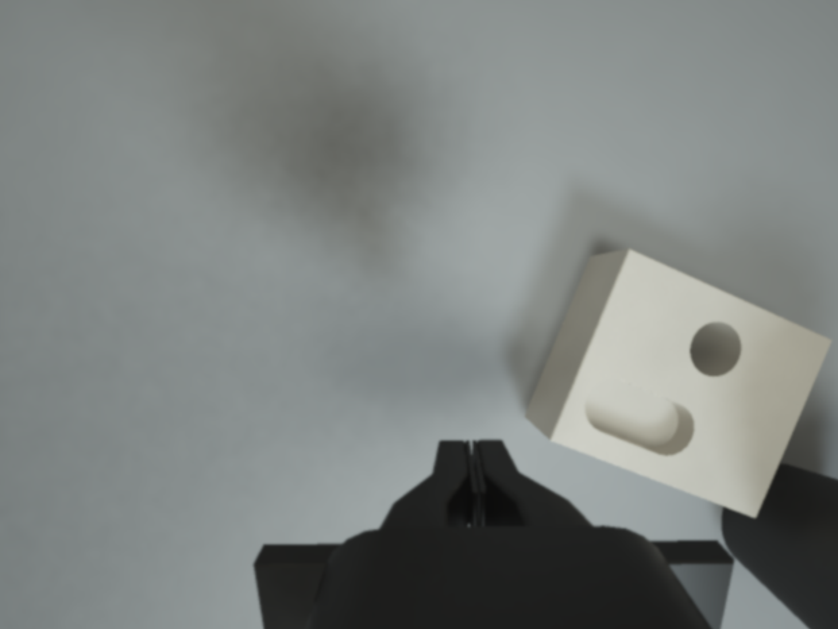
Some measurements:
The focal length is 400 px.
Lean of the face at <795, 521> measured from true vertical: 7 degrees
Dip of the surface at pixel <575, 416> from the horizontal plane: 0 degrees
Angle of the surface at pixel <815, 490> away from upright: 7 degrees
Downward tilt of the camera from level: 86 degrees
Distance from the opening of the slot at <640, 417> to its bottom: 1 cm
